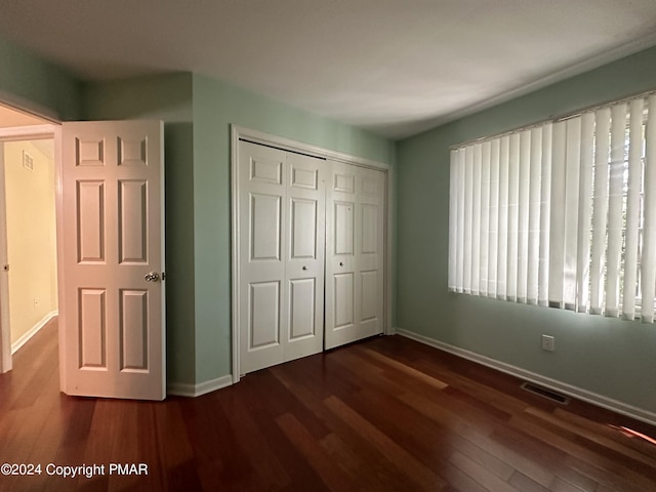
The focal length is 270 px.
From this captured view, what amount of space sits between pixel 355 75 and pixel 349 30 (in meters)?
0.46

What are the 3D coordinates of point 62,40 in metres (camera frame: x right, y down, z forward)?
(-1.62, -1.26, 1.65)

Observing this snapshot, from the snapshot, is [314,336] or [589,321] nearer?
[589,321]

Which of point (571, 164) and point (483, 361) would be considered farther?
point (483, 361)

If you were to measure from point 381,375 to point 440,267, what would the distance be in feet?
4.33

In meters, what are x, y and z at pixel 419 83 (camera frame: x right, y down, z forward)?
(0.72, -1.28, 2.13)

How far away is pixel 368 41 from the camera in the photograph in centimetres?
165

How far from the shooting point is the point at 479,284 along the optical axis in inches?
102

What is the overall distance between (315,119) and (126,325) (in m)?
2.37

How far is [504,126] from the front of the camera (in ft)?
7.84

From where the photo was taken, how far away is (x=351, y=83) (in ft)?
6.98

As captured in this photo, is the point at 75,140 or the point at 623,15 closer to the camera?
the point at 623,15

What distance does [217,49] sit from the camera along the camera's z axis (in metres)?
1.74

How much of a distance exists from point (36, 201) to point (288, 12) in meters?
3.97

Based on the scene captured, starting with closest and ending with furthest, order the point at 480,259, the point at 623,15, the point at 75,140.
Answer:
1. the point at 623,15
2. the point at 75,140
3. the point at 480,259

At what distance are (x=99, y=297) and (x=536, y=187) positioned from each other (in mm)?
3454

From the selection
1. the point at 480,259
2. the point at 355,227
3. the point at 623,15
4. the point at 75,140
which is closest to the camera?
the point at 623,15

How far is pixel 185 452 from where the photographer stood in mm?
1479

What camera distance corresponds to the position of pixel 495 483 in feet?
4.30

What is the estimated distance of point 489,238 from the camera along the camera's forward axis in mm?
2504

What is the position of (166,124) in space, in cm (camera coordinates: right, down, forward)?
(-121, -91, 202)

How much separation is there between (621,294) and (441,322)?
1.45 m

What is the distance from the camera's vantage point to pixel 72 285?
77.2 inches
